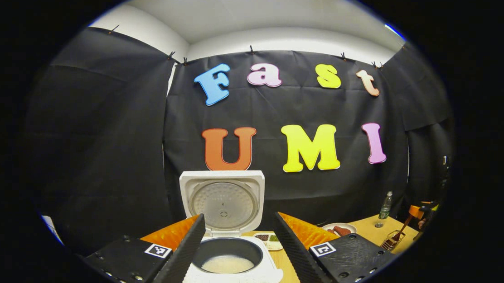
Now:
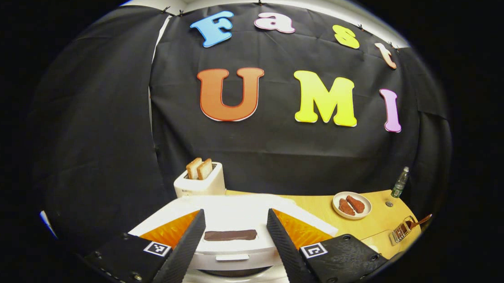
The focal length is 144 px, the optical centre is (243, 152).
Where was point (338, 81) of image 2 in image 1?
[321, 129]
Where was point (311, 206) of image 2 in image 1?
hidden
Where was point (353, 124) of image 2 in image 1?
[337, 166]
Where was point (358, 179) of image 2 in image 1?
[347, 211]
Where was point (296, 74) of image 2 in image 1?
[283, 129]
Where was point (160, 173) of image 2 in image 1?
[171, 214]
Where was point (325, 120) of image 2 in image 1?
[310, 168]
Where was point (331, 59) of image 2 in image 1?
[313, 107]
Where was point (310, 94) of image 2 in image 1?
[295, 146]
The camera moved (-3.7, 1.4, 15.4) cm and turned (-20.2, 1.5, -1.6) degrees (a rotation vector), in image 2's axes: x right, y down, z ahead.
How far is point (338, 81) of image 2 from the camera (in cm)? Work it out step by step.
Same point in image 1: (321, 129)
Lens distortion: too large to triangulate
Depth ≈ 55.6 cm
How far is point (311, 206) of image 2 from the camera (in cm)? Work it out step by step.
Same point in image 1: hidden, so can't triangulate
Depth ≈ 53.8 cm
